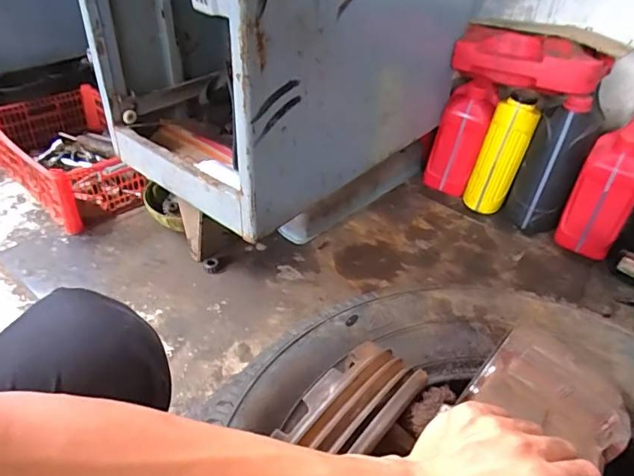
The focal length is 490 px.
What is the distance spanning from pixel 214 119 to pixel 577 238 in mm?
824

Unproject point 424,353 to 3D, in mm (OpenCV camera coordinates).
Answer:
(142, 152, 650)

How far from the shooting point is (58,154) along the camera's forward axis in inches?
46.91

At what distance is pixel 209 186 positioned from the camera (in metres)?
0.783

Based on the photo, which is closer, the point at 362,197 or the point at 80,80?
the point at 362,197

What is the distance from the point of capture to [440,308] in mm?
686

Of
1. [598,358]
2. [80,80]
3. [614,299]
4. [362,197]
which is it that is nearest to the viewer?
[598,358]

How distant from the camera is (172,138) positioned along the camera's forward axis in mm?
980

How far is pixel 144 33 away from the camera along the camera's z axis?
39.08 inches

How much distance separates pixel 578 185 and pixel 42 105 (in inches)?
50.04

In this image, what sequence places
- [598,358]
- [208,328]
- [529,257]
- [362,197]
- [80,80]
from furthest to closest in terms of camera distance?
[80,80], [362,197], [529,257], [208,328], [598,358]

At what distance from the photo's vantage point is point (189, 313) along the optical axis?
0.892 metres

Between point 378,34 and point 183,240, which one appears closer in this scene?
point 378,34

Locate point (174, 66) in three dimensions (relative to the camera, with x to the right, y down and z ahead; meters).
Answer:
(-0.315, -0.379, 1.063)

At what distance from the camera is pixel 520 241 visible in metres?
1.101

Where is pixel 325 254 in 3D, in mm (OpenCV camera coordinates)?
(18, 35, 1030)

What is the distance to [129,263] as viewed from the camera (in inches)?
37.84

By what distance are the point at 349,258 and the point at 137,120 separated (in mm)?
504

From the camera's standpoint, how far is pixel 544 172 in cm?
104.5

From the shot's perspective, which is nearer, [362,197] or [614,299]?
[614,299]

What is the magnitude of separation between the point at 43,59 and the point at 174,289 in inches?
39.61

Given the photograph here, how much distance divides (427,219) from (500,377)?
0.689m

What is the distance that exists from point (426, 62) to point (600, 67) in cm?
32.4
